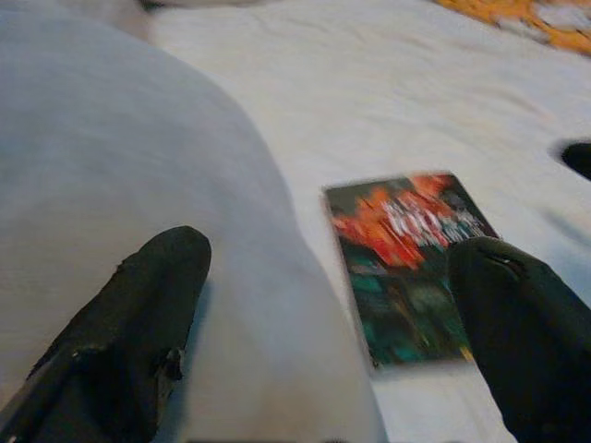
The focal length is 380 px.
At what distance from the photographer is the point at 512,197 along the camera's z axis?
412 mm

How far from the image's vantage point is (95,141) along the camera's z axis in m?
0.149

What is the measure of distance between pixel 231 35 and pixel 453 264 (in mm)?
830

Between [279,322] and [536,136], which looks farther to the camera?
[536,136]

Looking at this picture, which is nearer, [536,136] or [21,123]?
[21,123]

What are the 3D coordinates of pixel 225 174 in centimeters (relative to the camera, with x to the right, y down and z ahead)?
(-3.8, -2.5, 19.5)

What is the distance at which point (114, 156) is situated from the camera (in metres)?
0.147

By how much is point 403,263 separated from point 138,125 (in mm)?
237

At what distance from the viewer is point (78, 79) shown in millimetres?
185

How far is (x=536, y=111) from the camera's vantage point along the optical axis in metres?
0.549

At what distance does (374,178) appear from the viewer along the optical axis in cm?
43.8

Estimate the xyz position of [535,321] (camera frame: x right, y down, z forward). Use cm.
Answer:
(4.3, 1.8, 6.8)

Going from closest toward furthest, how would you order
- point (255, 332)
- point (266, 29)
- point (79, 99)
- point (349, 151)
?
point (255, 332) < point (79, 99) < point (349, 151) < point (266, 29)

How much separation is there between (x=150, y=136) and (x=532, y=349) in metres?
0.164

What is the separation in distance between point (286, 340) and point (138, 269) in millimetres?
77

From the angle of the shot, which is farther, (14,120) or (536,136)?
(536,136)

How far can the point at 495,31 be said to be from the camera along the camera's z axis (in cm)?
78.0

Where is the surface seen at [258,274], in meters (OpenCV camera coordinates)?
(-0.017, 0.021, 0.152)

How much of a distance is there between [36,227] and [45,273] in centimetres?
1.6

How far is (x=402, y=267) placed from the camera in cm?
32.4

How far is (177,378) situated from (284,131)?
1.502 ft

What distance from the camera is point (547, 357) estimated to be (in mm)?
66

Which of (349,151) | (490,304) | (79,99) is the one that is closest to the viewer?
(490,304)
